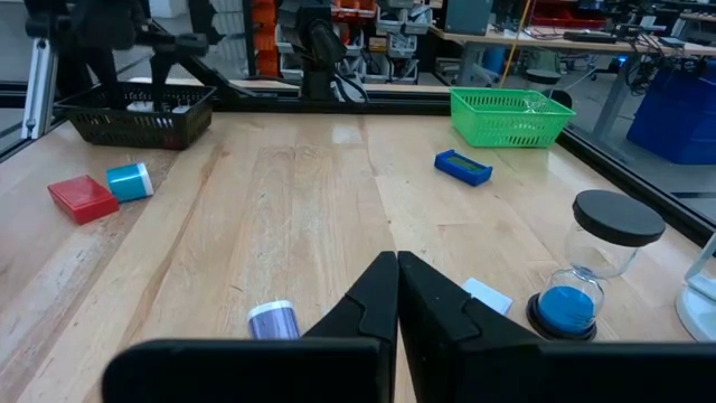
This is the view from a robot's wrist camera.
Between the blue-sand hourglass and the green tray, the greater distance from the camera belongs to the green tray.
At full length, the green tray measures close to 158 mm.
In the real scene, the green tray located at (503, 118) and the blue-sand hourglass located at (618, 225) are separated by 325 mm, point to point.
